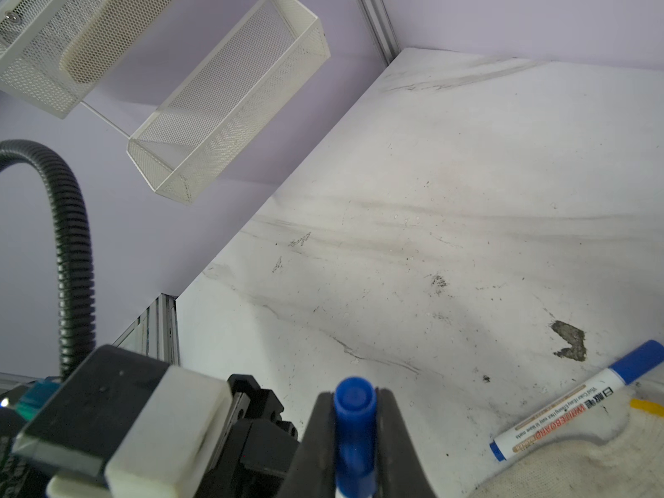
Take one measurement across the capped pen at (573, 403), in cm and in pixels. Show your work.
Real size ≈ 13.8 cm
Edges: (493, 454), (663, 346)
Size in the image = √((663 − 493)² + (454 − 346)²) = 201 px
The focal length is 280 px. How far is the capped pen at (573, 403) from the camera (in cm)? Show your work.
Distance from the camera = focal length × real size ÷ size in the image = 280 × 13.8 ÷ 201 = 19.2 cm
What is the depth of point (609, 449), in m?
0.188
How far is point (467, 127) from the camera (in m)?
0.398
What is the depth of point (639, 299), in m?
0.221
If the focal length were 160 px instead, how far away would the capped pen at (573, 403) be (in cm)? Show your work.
Distance from the camera = focal length × real size ÷ size in the image = 160 × 13.8 ÷ 201 = 11.0 cm
